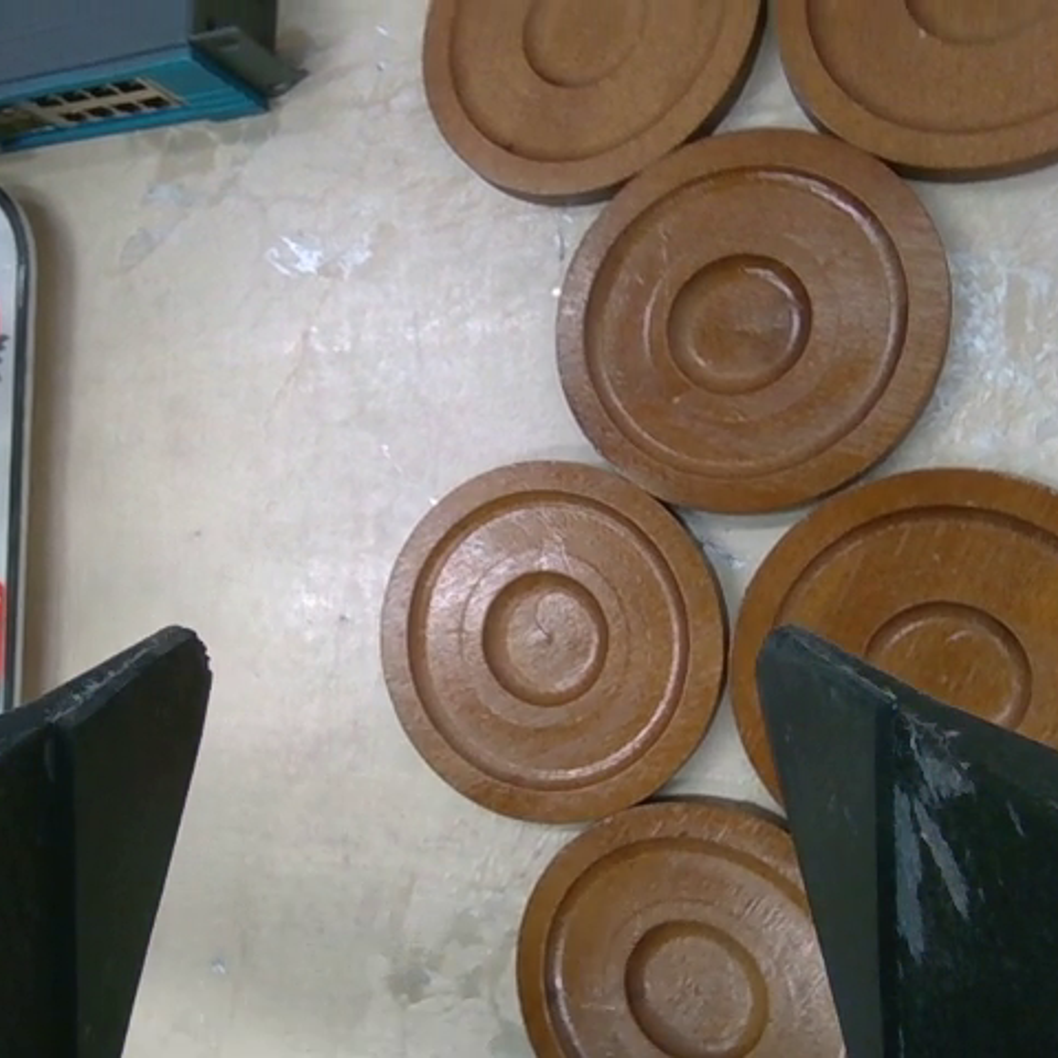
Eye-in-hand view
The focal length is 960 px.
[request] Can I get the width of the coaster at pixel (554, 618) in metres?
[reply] Around 0.109 metres, I'd say.
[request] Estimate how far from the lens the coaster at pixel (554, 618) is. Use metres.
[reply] Estimated at 0.293 metres.
